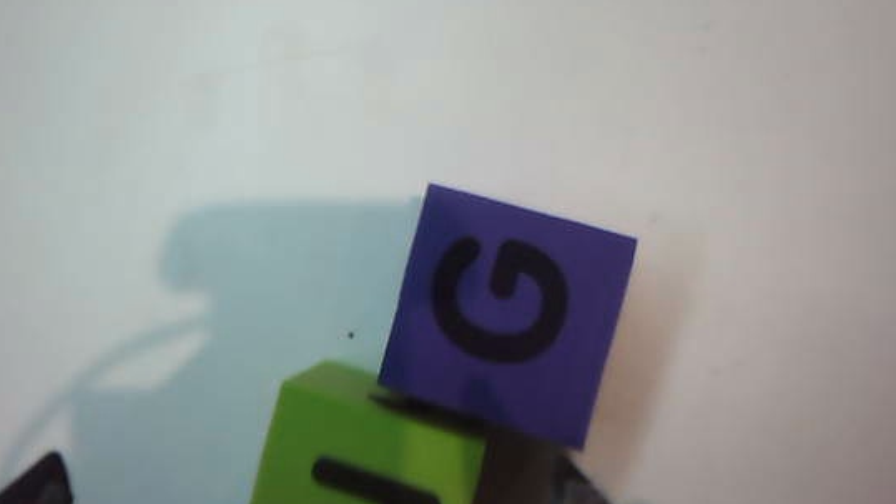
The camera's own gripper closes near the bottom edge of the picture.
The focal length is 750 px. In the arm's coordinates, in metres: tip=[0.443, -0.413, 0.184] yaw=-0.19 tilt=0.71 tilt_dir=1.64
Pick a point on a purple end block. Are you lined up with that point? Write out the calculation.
Purple end block: at (514, 291)
Spot straight below the gripper: (414, 408)
Error right in the image ≈ 0.022 m
Error up in the image ≈ 0.027 m
Image right, in the arm's axes = (cos(yaw), sin(yaw)) = (cos(-0.19), sin(-0.19)) = (0.982, -0.189)
Image up, in the arm's axes = (-sin(yaw), cos(yaw)) = (0.189, 0.982)
Move = error right × image right + error up × image up = 0.022 × (0.982, -0.189) + 0.027 × (0.189, 0.982) = (0.027, 0.022) m
Target = tip + move = (0.443, -0.413) + (0.027, 0.022) = (0.470, -0.391) m
Length of the move = √(0.027² + 0.022²) = 0.035 m
Lined up (within 0.02 m)? 0.035 ≥ 0.02, so no
